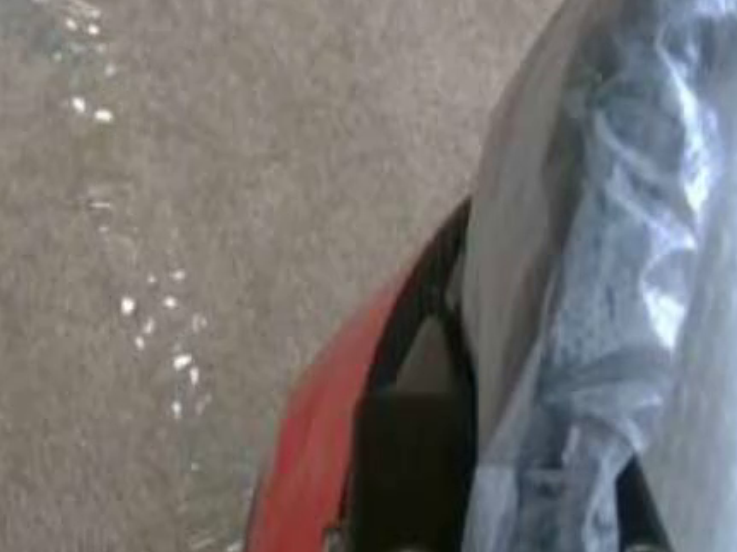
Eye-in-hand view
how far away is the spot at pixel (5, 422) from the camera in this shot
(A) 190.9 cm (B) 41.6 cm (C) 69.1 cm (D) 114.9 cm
B
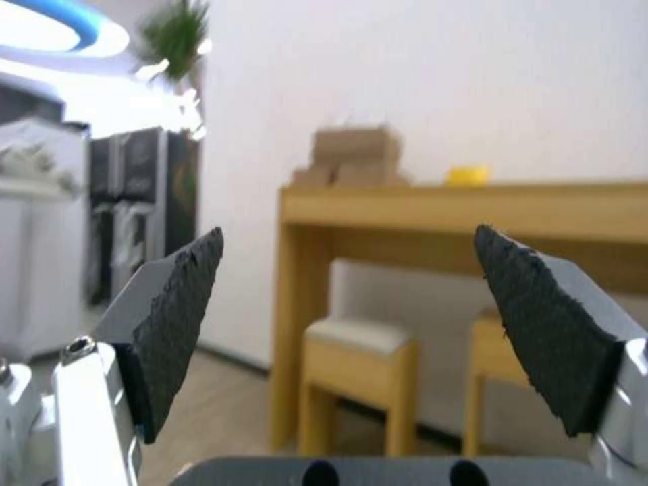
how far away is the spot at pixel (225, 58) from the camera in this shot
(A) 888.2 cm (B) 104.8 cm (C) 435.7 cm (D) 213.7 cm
D
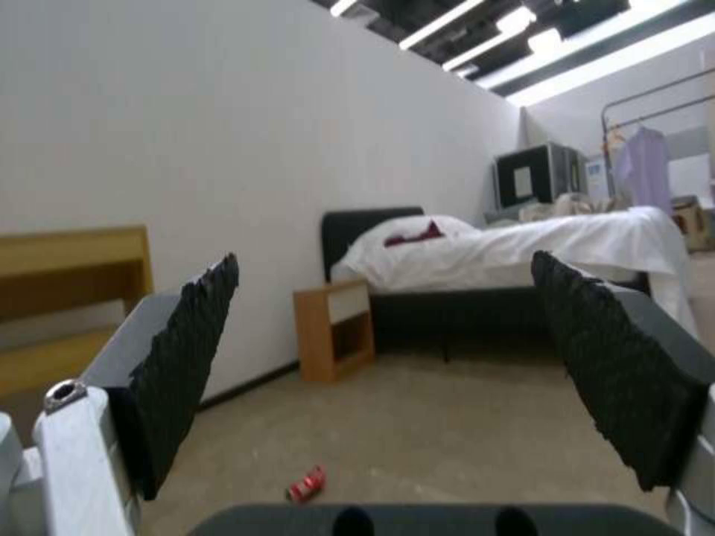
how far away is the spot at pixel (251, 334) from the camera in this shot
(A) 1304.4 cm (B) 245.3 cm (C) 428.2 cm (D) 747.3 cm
B
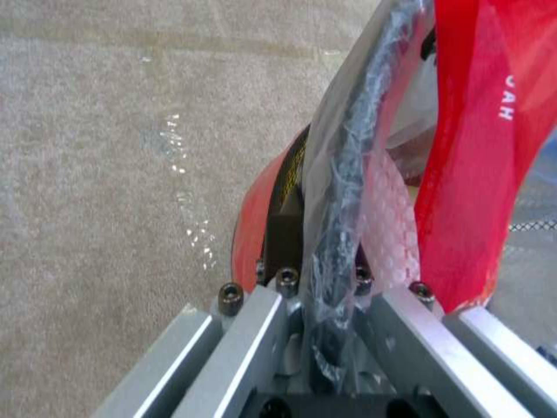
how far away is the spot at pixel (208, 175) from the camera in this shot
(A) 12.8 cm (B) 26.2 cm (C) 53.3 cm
C
